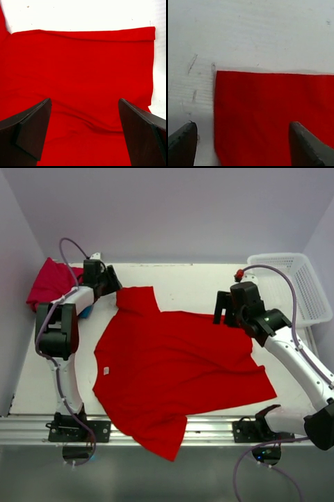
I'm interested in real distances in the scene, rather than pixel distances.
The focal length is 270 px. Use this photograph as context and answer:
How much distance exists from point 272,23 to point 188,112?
9.4 centimetres

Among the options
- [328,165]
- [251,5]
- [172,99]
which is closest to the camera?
[328,165]

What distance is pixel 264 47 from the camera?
20.7 cm

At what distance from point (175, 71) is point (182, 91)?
14mm

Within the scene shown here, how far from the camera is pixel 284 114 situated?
21.0 centimetres

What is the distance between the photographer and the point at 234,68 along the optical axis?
7.84 inches

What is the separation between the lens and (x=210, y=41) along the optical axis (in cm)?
19.3

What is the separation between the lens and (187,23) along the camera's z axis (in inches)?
7.38

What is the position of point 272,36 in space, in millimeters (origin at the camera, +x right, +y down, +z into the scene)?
(17, -37, 210)

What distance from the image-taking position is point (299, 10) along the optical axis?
8.62 inches

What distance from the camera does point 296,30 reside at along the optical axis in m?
0.218

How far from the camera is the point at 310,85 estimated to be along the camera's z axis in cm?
21.9

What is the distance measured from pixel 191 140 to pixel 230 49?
85 millimetres

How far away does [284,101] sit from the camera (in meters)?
0.210

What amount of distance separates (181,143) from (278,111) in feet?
0.353

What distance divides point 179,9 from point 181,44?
0.024 meters

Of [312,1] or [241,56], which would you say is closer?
[241,56]

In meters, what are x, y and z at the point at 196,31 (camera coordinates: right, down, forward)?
(-0.039, -0.037, 0.189)

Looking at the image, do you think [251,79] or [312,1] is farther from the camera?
[312,1]

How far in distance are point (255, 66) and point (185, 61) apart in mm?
53

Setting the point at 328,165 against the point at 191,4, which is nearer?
the point at 328,165

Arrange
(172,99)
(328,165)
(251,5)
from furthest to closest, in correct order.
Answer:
(251,5), (172,99), (328,165)

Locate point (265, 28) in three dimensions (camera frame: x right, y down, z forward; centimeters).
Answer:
(1.1, -4.3, 20.8)
